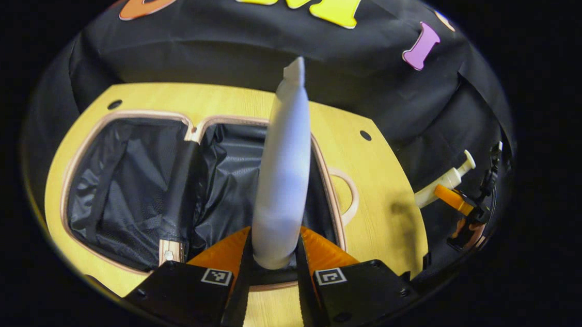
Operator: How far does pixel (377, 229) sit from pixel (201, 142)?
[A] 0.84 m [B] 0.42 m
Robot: [B]
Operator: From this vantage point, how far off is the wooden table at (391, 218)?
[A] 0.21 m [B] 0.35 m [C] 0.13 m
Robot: [B]
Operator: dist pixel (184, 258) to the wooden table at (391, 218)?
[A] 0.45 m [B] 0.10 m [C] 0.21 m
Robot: [A]
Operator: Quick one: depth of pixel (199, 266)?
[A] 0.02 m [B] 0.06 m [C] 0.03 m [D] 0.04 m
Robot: [B]
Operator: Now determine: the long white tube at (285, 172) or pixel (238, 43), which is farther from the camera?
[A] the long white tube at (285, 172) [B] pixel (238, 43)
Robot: [B]
